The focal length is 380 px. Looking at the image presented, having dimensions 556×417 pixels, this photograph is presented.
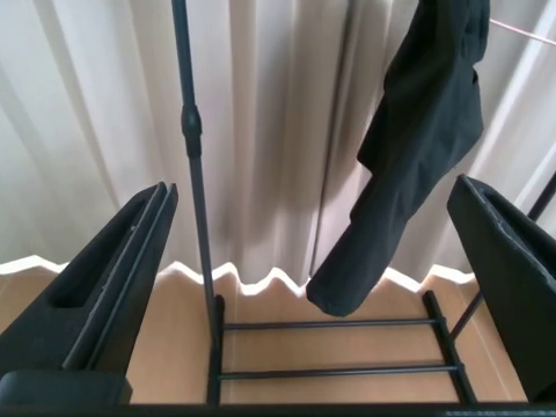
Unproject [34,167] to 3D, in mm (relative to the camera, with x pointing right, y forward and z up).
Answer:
(-725, 1129, 122)

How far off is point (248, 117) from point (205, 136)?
13.3 centimetres

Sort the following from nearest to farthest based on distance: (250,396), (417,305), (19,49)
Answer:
(19,49) → (250,396) → (417,305)

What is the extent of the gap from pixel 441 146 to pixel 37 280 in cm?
151.9

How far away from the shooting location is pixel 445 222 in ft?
4.165

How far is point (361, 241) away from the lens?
509 millimetres

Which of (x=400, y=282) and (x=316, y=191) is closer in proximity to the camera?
(x=316, y=191)

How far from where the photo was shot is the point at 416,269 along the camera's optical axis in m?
1.428

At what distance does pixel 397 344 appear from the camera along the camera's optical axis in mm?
1274

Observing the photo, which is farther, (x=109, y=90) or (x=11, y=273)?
(x=11, y=273)

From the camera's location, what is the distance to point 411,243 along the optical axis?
1.377 metres

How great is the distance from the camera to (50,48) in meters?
0.890

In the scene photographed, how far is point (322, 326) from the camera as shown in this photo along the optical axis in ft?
4.305

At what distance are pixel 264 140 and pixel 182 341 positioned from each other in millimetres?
719

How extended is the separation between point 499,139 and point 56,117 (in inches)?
49.11

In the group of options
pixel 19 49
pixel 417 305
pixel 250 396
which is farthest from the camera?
pixel 417 305

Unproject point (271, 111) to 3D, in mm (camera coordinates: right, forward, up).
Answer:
(-17, 978, 249)

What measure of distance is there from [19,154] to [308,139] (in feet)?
2.735

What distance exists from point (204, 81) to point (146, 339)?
0.850 m

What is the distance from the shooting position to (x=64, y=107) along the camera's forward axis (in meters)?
0.996

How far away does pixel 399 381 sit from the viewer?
3.854ft

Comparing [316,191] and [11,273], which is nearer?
[316,191]

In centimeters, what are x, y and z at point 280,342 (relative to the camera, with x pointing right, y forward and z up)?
(0.9, 126.6, -44.8)
